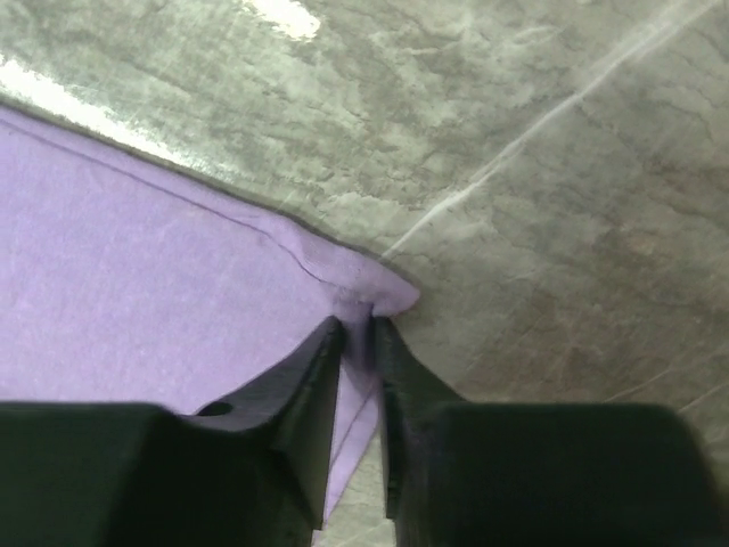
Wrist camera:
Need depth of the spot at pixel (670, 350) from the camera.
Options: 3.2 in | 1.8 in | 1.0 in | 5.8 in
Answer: 5.8 in
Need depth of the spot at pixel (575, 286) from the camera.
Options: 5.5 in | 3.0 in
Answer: 5.5 in
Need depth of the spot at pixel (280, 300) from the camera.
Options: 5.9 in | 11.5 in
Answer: 5.9 in
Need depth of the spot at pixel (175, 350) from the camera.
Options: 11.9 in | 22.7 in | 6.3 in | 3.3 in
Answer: 6.3 in
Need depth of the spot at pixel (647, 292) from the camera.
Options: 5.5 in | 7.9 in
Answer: 5.5 in
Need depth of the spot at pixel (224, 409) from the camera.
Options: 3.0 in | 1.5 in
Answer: 3.0 in
